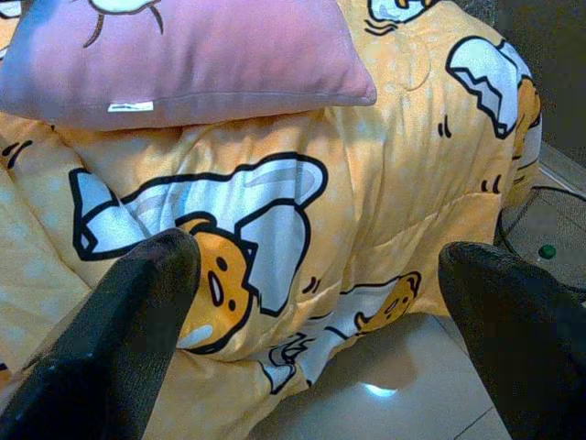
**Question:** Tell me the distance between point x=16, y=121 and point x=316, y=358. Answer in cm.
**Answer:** 42.6

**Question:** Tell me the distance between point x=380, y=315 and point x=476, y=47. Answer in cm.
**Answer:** 39.2

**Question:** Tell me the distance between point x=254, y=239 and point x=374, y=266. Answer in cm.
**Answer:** 19.8

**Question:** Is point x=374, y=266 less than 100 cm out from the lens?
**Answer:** yes

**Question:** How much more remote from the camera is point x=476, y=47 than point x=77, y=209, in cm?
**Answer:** 15.4

